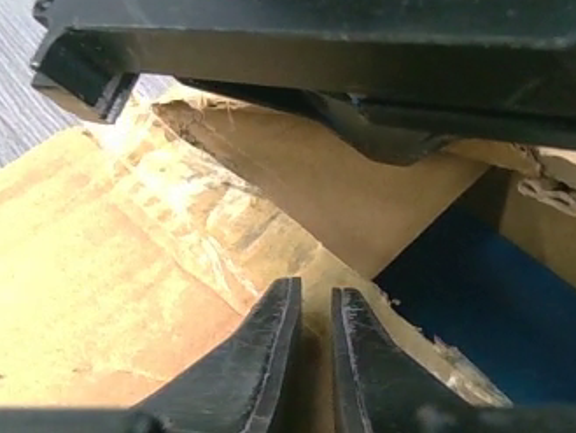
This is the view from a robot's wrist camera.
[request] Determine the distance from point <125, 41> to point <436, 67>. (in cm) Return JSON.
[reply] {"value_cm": 4.2}
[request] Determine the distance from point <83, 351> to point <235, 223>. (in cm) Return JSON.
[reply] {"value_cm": 4.5}
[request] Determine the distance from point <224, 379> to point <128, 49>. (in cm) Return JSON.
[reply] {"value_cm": 4.5}
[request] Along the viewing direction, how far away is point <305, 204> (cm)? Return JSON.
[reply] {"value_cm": 17.2}
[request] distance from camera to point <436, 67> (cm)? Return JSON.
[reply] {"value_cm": 6.3}
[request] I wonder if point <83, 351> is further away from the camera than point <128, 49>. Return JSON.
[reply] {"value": true}
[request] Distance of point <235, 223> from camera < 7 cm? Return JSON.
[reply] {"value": false}
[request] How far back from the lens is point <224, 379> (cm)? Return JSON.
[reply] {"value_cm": 9.3}
